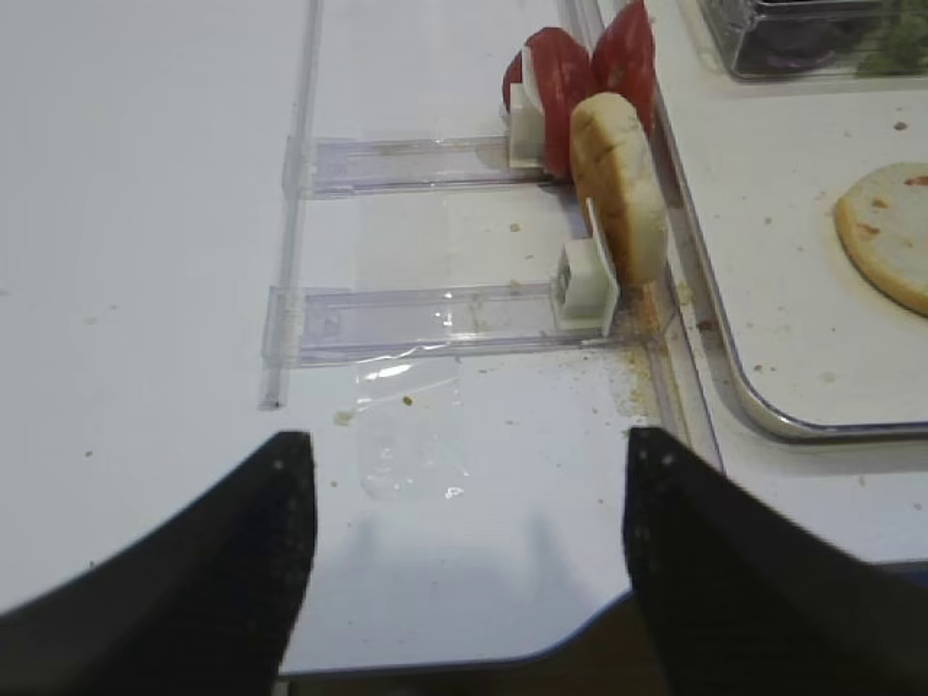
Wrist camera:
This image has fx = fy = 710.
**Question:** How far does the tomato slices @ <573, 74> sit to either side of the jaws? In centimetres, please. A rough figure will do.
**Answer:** right 5 centimetres

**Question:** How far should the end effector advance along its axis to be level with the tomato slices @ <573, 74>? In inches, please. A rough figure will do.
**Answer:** 10 inches

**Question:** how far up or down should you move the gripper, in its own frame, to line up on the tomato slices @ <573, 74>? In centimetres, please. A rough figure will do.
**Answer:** up 5 centimetres

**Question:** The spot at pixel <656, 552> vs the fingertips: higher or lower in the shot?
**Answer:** lower

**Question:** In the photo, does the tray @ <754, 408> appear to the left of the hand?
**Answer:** no

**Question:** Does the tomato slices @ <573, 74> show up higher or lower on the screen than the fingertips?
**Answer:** higher

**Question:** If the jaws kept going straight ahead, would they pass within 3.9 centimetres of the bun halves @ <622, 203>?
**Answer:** no

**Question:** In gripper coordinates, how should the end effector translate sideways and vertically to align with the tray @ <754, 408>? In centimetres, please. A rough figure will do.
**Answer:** right 12 centimetres, then down 7 centimetres

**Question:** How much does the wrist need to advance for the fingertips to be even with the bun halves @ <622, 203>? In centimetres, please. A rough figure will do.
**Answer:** 16 centimetres

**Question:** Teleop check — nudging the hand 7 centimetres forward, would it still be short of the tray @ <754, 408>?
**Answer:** yes

